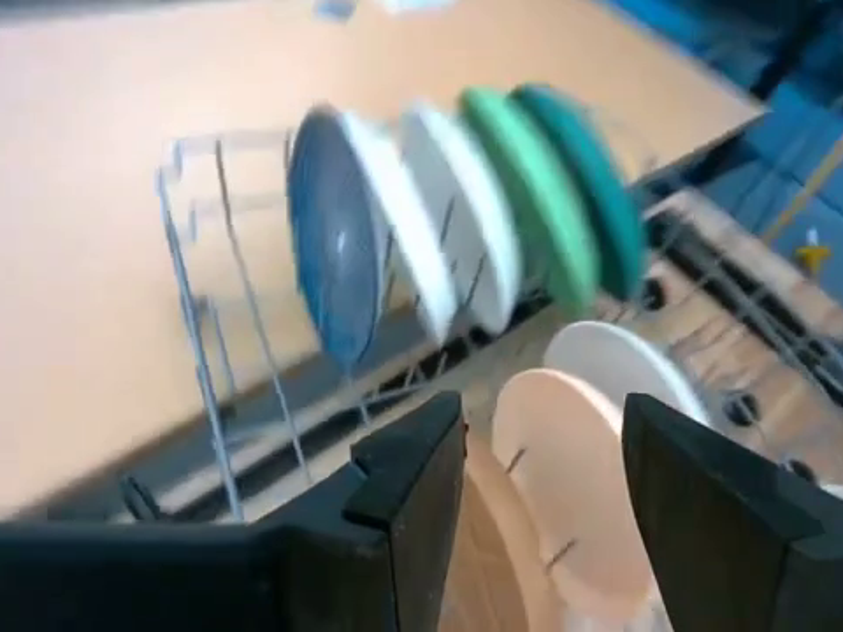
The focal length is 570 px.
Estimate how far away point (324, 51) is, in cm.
85.8
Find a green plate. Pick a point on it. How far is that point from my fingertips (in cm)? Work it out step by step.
Where the fingertips would meet: pixel (526, 421), depth ≈ 11.0 cm
Green plate: pixel (545, 199), depth ≈ 42.0 cm
Ahead = object depth − fingertip depth = 42.0 − 11.0 = 31.0 cm
Right of the fingertips ≈ 4.3 cm
Down from the fingertips ≈ -11.0 cm
Straight-line distance = √(ahead² + right² + down²) = √(31.0² + 4.3² + (-11.0)²) = 33.2 cm
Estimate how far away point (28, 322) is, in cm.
51.1
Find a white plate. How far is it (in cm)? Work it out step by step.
Location: (404, 222)
Edges: (377, 131), (436, 340)
Span in the image = √((436 − 377)² + (340 − 131)²) = 217 px
Physical span ≈ 15.7 cm
Distance from the camera = focal length × physical span / span in the image = 570 × 15.7 / 217 = 41.2 cm
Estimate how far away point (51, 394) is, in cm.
48.0
